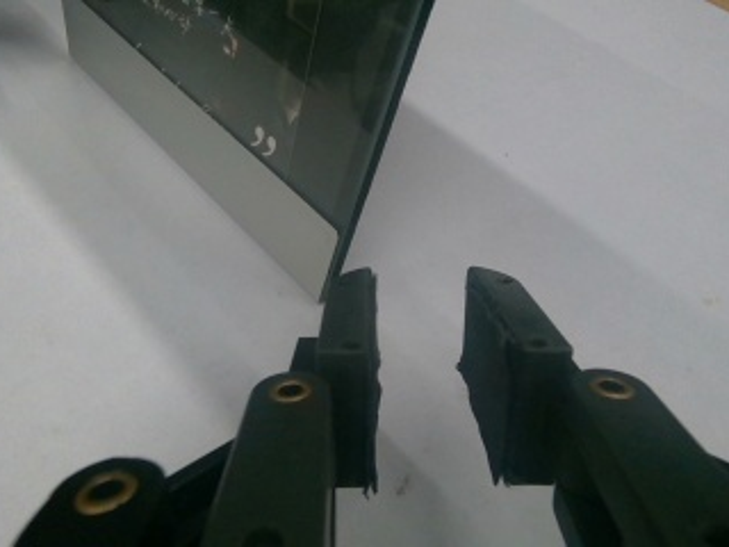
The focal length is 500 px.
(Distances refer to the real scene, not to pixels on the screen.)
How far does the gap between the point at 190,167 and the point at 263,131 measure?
0.156 ft

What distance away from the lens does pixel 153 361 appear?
134mm

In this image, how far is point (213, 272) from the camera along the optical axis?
153 millimetres

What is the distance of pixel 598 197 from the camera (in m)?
0.20

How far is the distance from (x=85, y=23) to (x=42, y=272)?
0.337 feet

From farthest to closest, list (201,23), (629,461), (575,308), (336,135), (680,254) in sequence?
(680,254)
(575,308)
(201,23)
(336,135)
(629,461)

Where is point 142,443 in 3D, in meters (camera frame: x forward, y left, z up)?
(0.122, 0.054, -0.041)

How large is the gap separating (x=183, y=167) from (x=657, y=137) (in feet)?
0.68

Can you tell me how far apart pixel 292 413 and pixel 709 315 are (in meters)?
0.17

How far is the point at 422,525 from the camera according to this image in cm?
11.9

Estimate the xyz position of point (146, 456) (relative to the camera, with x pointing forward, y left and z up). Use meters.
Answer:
(0.120, 0.052, -0.044)

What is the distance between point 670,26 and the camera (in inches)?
11.63

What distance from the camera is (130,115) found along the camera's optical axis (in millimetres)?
188

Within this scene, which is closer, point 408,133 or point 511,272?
point 511,272

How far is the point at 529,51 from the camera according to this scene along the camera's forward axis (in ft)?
0.84

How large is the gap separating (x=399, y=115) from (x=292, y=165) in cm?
9.2

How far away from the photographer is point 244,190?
0.16 metres

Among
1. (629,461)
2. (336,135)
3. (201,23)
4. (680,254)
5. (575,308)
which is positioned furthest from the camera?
(680,254)

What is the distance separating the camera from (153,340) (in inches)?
5.42

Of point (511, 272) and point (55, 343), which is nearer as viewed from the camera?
point (55, 343)

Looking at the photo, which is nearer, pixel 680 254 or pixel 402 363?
pixel 402 363

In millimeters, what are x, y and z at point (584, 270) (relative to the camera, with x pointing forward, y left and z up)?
(173, -78, 1)

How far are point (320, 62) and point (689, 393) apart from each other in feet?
0.47
